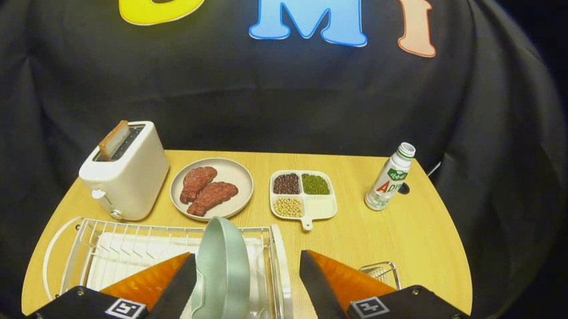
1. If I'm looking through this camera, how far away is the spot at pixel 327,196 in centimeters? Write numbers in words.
forty-nine centimetres
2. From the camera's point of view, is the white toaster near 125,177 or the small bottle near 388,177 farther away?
the small bottle
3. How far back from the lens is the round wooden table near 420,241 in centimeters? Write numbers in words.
forty-one centimetres
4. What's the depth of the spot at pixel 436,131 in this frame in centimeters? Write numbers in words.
seventy-two centimetres
